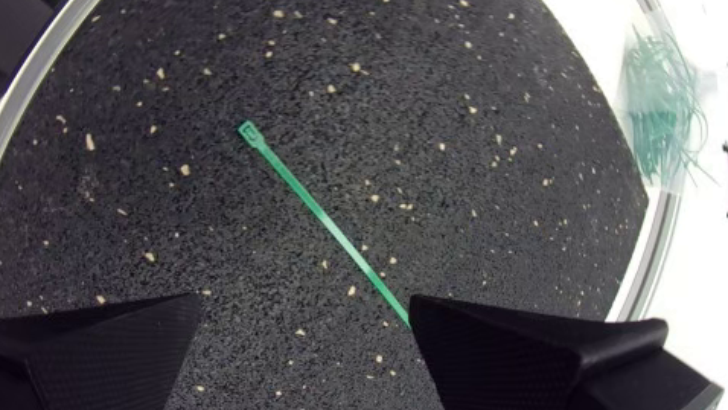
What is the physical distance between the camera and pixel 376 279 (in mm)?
217

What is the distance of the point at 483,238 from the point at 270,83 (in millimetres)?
183

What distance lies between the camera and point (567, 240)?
295 millimetres

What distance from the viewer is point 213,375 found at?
0.184 metres

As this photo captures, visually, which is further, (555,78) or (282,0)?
(555,78)

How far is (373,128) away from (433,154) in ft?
0.149

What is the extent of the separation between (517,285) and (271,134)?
0.229 metres

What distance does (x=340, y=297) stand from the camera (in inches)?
8.28

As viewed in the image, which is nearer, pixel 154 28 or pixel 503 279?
pixel 154 28

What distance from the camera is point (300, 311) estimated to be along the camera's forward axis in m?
0.201

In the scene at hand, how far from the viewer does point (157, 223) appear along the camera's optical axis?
16.5 centimetres

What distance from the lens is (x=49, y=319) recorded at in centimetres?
4.2

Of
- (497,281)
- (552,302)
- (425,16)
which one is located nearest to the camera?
(425,16)

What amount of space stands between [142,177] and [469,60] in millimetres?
230

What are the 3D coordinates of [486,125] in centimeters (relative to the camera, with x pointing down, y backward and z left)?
(-5.8, -24.1, -9.2)

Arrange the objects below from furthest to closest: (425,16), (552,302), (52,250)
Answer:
(552,302) > (425,16) > (52,250)

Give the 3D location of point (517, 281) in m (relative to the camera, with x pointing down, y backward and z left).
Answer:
(0.063, -0.271, -0.132)

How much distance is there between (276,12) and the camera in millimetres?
177

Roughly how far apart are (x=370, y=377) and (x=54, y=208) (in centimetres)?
23.6

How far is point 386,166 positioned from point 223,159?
97 millimetres

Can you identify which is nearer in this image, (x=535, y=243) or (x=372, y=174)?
(x=372, y=174)

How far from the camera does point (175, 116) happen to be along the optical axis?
163 mm

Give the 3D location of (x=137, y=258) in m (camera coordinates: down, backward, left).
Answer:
(0.030, -0.162, 0.125)
